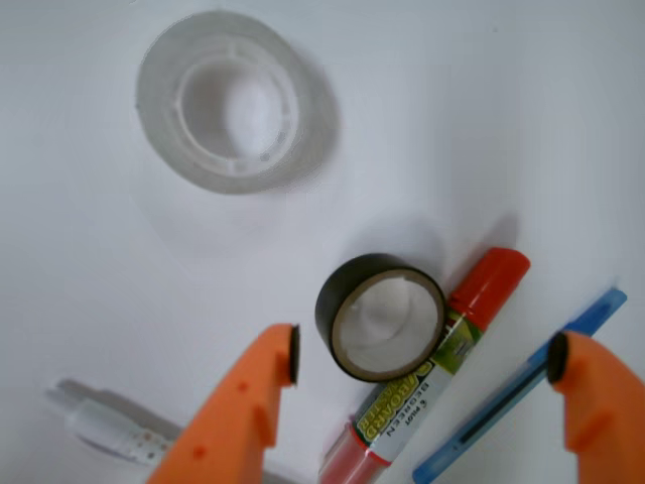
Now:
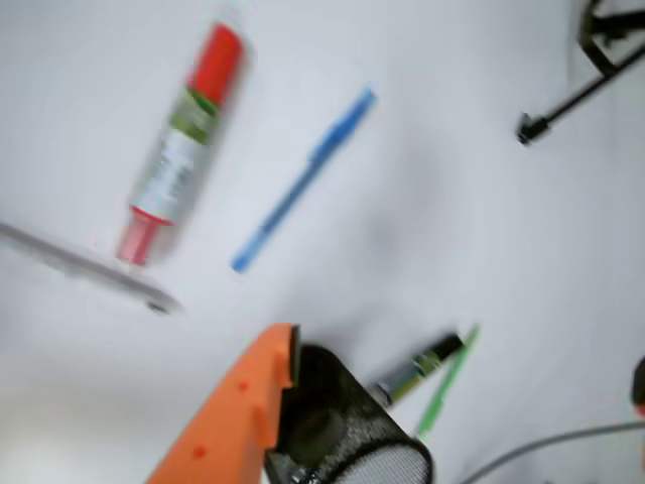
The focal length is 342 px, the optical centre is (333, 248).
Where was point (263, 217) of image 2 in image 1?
[464, 427]
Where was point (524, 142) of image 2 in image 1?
out of view
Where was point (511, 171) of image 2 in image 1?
out of view
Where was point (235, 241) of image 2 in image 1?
[427, 454]
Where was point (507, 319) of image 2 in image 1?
out of view
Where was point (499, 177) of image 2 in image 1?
out of view
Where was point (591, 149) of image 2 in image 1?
out of view
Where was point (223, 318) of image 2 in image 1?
out of view
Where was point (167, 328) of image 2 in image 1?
out of view
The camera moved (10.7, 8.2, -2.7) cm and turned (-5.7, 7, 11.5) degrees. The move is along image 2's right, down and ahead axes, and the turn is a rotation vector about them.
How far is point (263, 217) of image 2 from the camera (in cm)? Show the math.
Same point in image 1: (464, 427)
Lens distortion: small
Corrected for the turn = (464, 427) rotated by (5.7, -7, -11.5) degrees = (441, 357)
Disparity in x = 441 - 263 = 178 px
Pixels from centre = 441 - 333 = 108 px
Depth = (focal length * move right - pixels from centre * move ahead) / disparity = (342 * 10.7 - 108 * (-2.7)) / 178 = (3659.4 - (-291.6)) / 178 = 3951 / 178 = 22.2 cm
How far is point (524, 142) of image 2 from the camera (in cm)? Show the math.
Same point in image 1: out of view, so can't triangulate
Depth ≈ 33.1 cm
